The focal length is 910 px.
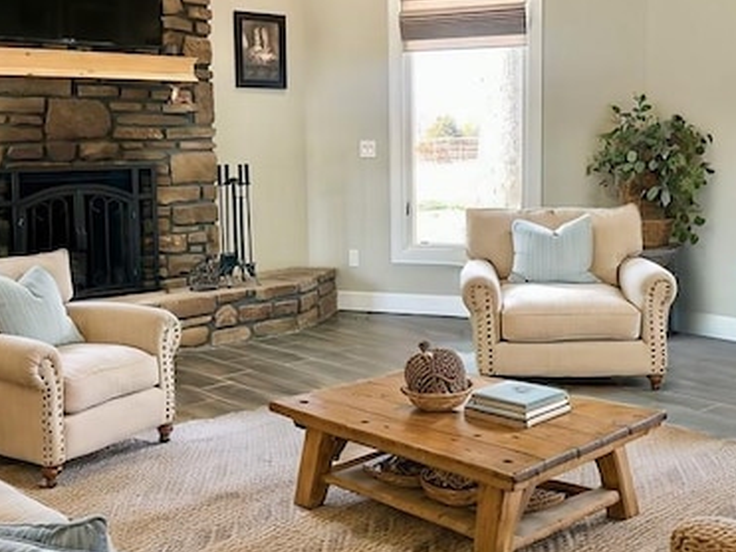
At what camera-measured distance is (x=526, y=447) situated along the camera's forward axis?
2695 mm

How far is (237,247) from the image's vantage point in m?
6.33

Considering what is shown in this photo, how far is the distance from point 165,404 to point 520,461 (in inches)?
69.6

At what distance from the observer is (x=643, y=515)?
308cm

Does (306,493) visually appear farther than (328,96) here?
No

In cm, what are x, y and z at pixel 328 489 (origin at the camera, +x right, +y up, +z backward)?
(-14, -75, -329)

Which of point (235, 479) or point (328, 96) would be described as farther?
point (328, 96)

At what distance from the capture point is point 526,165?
6.20 metres

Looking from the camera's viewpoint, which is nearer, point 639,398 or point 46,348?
point 46,348

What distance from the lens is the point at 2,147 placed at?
507 centimetres

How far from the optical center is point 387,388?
3.31 metres

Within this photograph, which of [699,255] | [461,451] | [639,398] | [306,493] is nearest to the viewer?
[461,451]

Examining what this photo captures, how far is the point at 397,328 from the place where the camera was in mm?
6119

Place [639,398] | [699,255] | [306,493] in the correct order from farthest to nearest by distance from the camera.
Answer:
[699,255] → [639,398] → [306,493]

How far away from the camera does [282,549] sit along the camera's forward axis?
288cm

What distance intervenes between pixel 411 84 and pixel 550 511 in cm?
415

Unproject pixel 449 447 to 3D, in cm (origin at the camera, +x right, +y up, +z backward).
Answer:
(24, -50, -271)

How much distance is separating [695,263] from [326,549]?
12.5 ft

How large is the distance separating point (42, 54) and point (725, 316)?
171 inches

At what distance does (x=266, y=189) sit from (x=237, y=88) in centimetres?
75

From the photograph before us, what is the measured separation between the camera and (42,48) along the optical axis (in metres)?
5.01

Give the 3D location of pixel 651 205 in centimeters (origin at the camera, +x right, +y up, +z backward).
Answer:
(176, 44, -564)

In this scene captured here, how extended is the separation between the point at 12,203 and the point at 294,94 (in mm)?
2322
